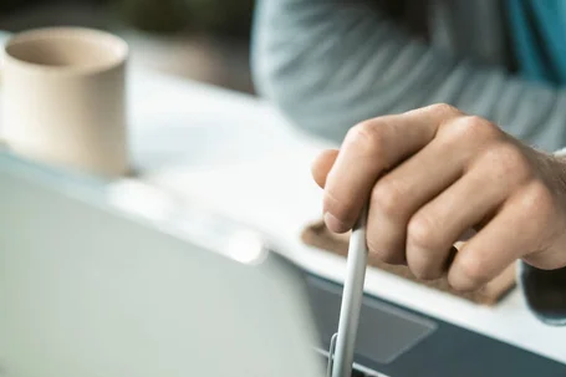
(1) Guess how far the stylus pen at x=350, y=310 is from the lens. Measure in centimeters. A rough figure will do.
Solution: 66 centimeters from the camera.
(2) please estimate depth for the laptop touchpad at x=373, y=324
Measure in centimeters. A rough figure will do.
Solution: Roughly 83 centimeters from the viewpoint.
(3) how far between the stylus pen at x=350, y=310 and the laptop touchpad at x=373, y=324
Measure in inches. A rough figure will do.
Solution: It comes to 7 inches.
